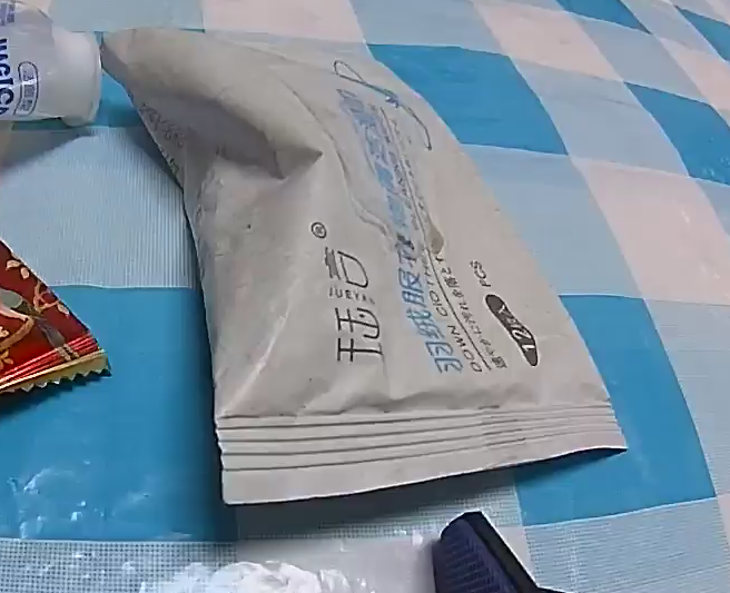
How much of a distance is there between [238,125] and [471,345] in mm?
63

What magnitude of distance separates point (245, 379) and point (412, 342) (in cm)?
3.4

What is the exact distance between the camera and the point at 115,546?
10.6cm

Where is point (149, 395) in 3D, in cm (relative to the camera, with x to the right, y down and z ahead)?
(-4.1, 1.9, 12.6)

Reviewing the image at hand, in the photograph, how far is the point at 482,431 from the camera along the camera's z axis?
12.2 cm

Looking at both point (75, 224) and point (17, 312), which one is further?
point (75, 224)

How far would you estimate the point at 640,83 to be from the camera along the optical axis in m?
0.270

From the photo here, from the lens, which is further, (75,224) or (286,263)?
(75,224)

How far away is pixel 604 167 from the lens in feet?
0.710

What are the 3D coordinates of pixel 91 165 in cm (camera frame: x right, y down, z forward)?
(-6.8, -3.4, 16.2)

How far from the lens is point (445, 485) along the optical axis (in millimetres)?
130

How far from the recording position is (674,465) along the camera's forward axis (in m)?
0.147

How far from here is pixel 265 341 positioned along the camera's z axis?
0.337ft

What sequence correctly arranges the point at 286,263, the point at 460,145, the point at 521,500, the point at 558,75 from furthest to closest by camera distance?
the point at 558,75 → the point at 460,145 → the point at 521,500 → the point at 286,263

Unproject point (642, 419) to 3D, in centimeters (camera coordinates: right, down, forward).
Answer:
(6.8, 2.7, 15.3)

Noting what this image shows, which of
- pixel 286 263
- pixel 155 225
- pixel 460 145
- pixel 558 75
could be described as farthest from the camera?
pixel 558 75

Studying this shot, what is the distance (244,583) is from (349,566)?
1.9 cm

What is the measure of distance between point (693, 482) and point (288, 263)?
0.110 metres

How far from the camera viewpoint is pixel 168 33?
15.4 cm

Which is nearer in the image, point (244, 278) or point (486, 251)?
point (244, 278)

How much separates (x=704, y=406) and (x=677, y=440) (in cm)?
1.7

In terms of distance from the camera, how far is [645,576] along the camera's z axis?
12.8 centimetres

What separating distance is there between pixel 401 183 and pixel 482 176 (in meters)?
0.054
